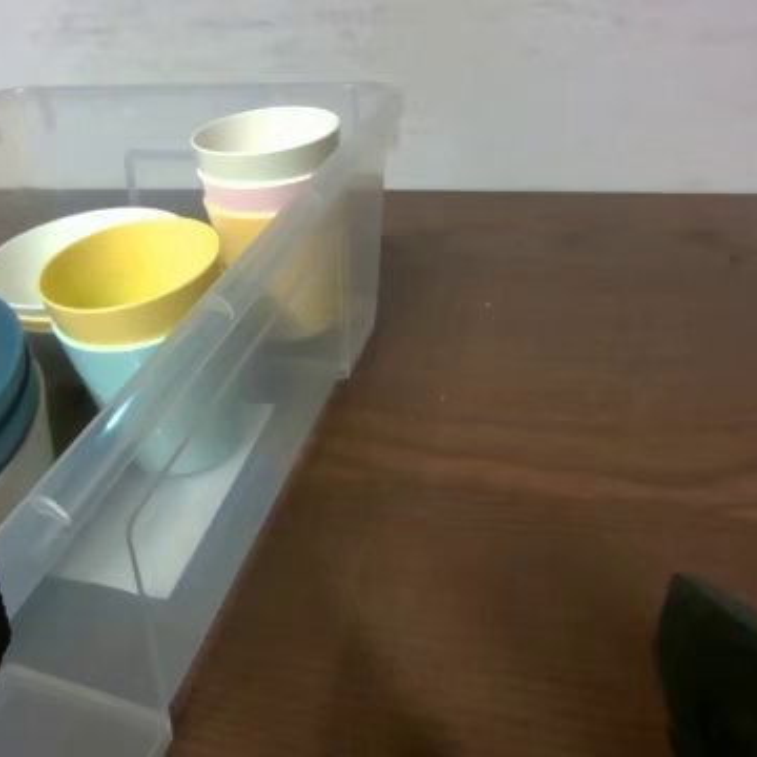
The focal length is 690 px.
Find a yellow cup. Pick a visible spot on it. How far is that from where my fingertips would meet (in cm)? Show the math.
Where the fingertips would meet: at (318, 626), depth ≈ 9.5 cm
Yellow cup: at (127, 280), depth ≈ 29.9 cm
Ahead = object depth - fingertip depth = 29.9 - 9.5 = 20.4 cm
Right of the fingertips ≈ -8.4 cm
Down from the fingertips ≈ -7.6 cm
Distance = √(ahead² + right² + down²) = √(20.4² + (-8.4)² + (-7.6)²) = 23.3 cm
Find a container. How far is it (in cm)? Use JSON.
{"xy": [118, 547], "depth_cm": 16.8}
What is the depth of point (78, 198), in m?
0.464
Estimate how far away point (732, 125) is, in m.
0.502
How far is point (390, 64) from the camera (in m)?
0.528
